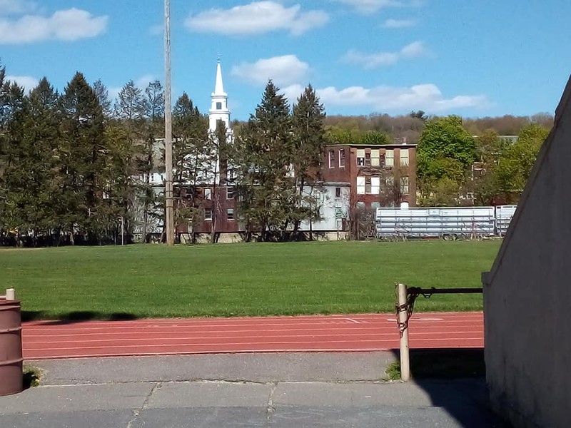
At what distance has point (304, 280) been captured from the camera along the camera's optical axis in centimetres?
2488

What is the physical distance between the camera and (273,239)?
253 ft

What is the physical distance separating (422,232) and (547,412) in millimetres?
61220

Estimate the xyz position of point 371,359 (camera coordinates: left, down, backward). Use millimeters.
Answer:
(-1032, 1751, -10219)

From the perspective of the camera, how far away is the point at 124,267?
32.7m

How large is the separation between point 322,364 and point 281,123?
65889mm

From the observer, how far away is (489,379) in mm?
7754

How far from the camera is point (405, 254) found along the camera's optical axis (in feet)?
133

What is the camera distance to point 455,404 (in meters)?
8.15

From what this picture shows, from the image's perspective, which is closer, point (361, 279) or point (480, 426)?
point (480, 426)

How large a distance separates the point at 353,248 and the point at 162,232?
95.1 feet

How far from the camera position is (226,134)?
76688 millimetres

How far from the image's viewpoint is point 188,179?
74312 millimetres

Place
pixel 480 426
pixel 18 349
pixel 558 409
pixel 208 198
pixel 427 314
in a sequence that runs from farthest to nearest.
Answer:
pixel 208 198 > pixel 427 314 > pixel 18 349 > pixel 480 426 > pixel 558 409

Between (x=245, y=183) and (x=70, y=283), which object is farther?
(x=245, y=183)

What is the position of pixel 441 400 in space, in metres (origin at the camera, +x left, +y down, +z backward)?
(-1.52, 1.82, -8.33)

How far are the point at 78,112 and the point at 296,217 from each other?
67.4 ft

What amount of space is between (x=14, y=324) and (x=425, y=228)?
59703mm

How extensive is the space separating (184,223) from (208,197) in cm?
636

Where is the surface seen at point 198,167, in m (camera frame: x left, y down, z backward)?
(7.61, -4.07, -74.12)

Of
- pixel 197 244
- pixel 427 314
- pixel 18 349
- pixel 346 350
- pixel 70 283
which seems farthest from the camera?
pixel 197 244

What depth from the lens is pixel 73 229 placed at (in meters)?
70.7

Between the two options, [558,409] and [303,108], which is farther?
[303,108]
